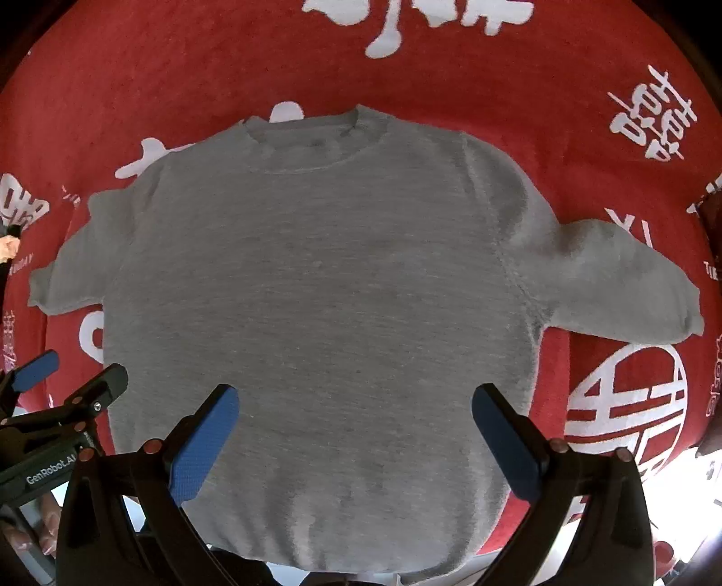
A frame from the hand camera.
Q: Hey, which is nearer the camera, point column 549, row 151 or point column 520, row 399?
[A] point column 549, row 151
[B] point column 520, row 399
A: [B]
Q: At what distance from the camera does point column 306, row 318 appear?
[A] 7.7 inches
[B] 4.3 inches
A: [A]
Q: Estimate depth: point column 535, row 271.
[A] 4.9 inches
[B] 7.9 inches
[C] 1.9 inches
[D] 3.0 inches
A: [B]
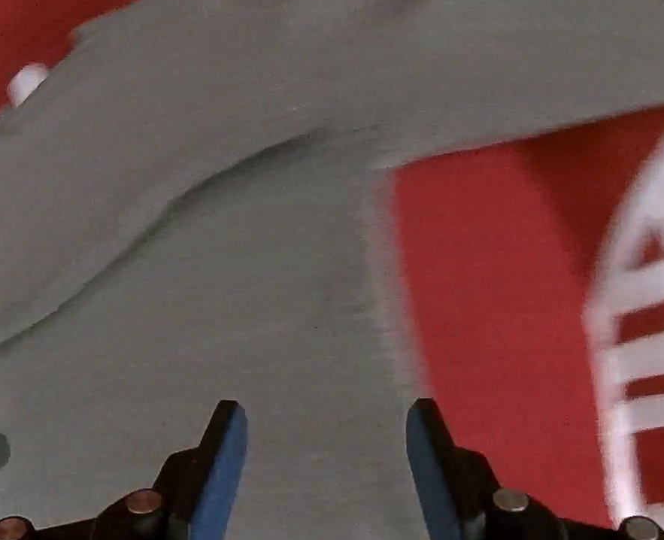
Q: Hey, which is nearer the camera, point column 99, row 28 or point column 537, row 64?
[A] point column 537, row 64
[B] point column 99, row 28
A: [A]
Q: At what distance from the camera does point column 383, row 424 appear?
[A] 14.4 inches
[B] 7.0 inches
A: [B]
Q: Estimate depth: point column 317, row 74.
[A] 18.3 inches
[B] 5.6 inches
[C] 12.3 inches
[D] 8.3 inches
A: [D]
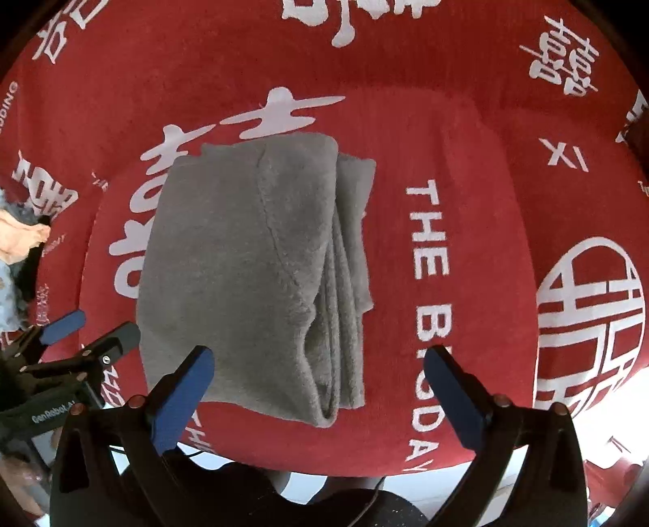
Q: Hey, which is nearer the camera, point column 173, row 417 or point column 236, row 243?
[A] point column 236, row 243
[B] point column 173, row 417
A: [B]
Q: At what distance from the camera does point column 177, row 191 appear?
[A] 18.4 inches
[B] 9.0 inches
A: [B]
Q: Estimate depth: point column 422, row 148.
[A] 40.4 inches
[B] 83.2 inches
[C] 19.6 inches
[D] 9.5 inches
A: [D]
